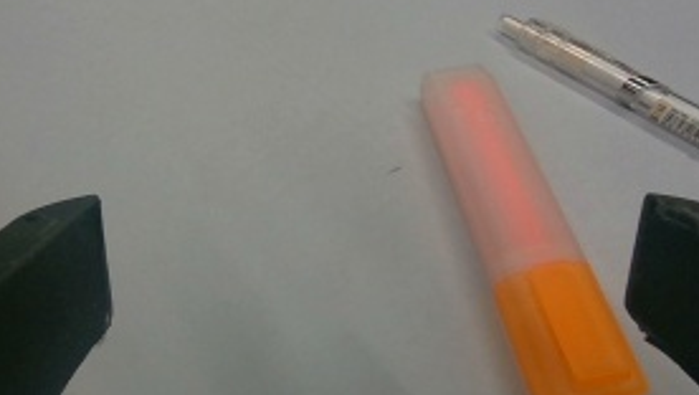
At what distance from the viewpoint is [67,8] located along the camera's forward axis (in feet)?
0.769

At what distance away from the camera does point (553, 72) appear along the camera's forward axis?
0.700 ft

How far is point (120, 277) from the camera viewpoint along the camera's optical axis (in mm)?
166

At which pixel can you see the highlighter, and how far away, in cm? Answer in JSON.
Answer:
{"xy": [528, 241], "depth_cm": 15.8}

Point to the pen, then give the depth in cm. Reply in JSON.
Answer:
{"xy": [669, 112], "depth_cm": 19.4}

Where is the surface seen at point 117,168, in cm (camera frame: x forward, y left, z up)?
(18.8, 8.1, 1.0)

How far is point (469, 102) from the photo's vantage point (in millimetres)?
186

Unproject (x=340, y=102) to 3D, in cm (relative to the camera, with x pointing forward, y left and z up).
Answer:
(20.4, 0.4, 3.5)

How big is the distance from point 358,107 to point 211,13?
0.271 feet

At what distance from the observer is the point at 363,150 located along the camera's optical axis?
192mm

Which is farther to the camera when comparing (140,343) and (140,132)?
(140,132)

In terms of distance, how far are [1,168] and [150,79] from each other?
0.062 meters

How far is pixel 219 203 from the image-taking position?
0.180m

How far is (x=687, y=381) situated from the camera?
0.499ft

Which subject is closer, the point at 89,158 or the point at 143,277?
the point at 143,277

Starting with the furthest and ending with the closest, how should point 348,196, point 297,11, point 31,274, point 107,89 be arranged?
point 297,11, point 107,89, point 348,196, point 31,274

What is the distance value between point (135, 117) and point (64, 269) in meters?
0.135

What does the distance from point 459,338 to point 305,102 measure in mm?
100

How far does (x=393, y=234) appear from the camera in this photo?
6.89 inches
